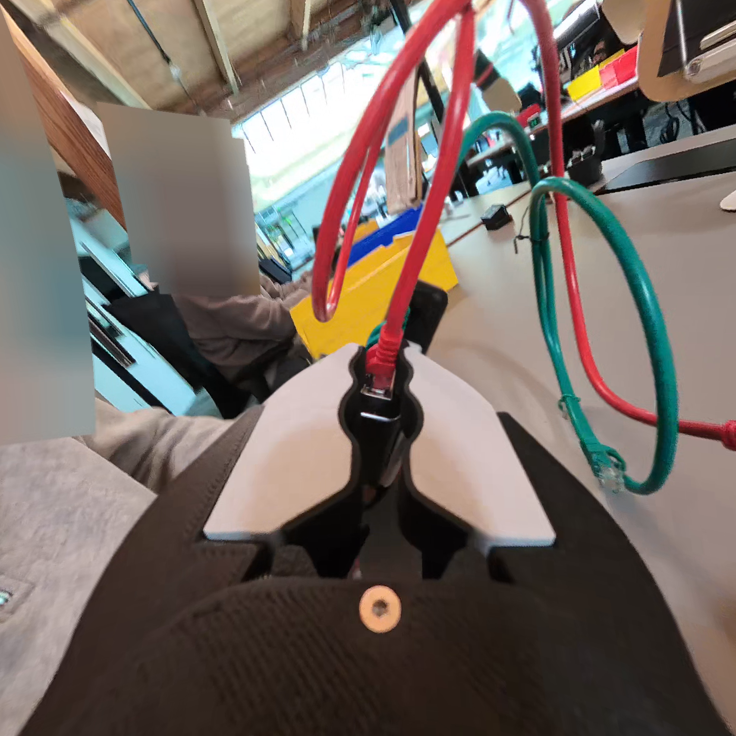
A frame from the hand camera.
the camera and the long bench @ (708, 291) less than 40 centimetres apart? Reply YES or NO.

YES

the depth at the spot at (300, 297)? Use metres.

It's roughly 1.141 metres from the lens.

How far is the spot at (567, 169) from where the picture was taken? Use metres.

I'd estimate 0.664 metres.

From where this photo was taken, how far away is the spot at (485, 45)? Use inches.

It's about 191.4 inches away.

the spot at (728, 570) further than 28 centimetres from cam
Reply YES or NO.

NO

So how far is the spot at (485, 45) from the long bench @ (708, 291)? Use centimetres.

Looks like 657.9 centimetres.

